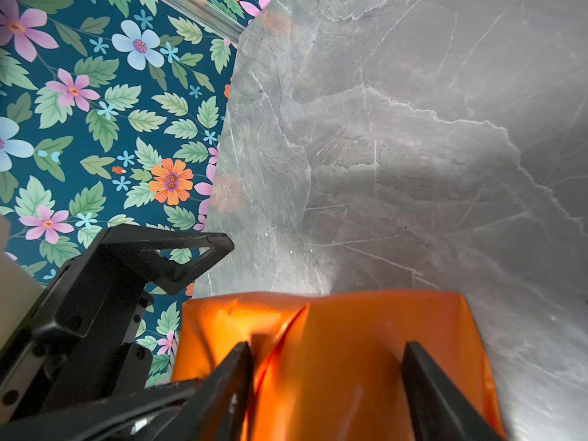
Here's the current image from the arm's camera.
Looking at the spot at pixel (362,161) and the spot at pixel (209,362), what sits nearer the lens is the spot at pixel (209,362).
The spot at pixel (209,362) lies at a distance from the spot at pixel (493,373) of about 155 millimetres.
Of the spot at pixel (493,373) and the spot at pixel (354,76), the camera is farther from the spot at pixel (354,76).
